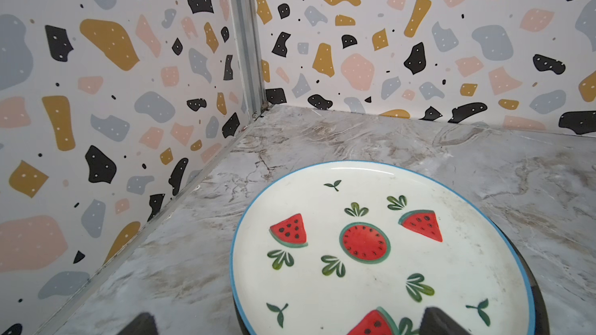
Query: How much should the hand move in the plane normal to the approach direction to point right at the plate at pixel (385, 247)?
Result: 80 millimetres to the right and 58 millimetres down.
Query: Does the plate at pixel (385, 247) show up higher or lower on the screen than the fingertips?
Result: Higher.
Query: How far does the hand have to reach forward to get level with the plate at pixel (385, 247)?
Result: 107 millimetres.
